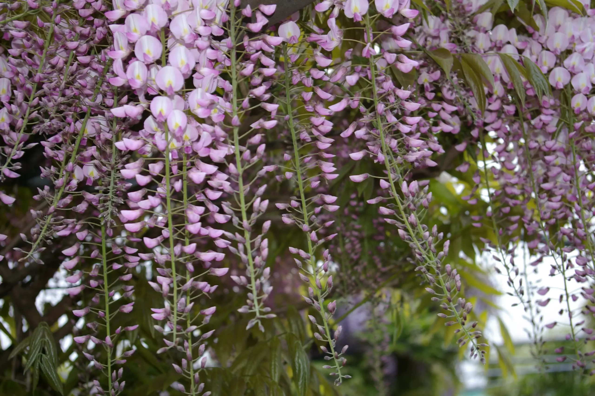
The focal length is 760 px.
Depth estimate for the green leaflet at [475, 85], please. Roughly 70.9 cm.
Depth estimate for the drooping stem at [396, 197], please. Roughly 62.3 cm.
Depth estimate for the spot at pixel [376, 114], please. Roughly 63.5 cm.
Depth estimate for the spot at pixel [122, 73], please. Roughly 59.2 cm.
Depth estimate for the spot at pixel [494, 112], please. Roughly 79.3 cm.
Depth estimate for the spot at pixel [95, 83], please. Roughly 67.2 cm.
